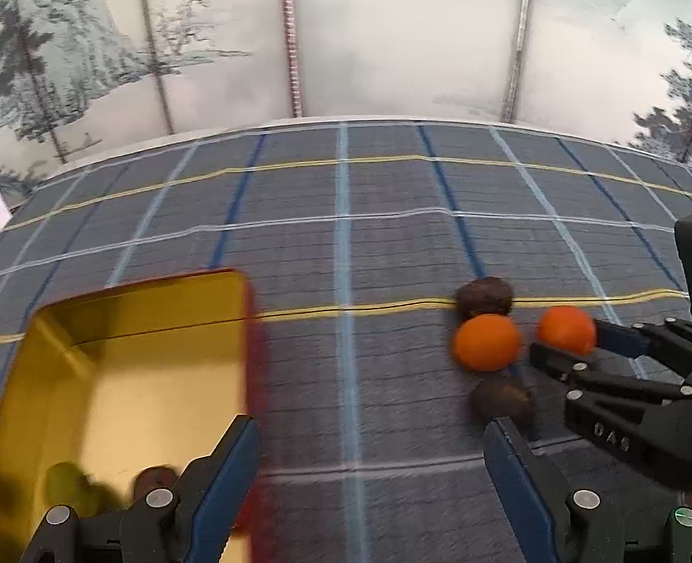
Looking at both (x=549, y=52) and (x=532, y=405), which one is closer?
(x=532, y=405)

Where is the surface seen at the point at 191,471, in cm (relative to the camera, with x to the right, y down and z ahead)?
(-3.8, 4.5, 7.8)

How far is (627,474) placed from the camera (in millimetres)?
154

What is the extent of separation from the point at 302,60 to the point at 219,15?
10.22 inches

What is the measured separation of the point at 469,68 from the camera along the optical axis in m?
0.718

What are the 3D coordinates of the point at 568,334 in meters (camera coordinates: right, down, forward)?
(0.133, 0.029, 0.198)

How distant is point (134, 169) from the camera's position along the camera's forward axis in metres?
0.454

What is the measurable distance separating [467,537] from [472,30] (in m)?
0.864

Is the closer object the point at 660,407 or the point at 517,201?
the point at 660,407

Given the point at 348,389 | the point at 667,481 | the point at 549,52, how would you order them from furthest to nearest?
1. the point at 549,52
2. the point at 348,389
3. the point at 667,481

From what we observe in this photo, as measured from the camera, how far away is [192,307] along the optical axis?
233mm

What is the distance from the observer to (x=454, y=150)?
0.426 meters

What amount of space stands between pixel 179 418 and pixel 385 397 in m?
0.124

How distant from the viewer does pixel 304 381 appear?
0.217m

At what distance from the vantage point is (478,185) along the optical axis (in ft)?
1.198

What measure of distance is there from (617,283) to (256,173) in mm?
375

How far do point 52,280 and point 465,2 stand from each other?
33.43 inches

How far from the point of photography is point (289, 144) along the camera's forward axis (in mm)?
449

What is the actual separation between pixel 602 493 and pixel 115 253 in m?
0.432

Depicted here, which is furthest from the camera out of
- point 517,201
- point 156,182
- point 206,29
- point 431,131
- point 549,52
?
point 206,29

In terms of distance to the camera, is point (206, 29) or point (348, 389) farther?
point (206, 29)

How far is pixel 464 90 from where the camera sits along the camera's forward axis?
75.5cm

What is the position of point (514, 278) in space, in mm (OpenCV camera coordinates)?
(128, -5, 270)
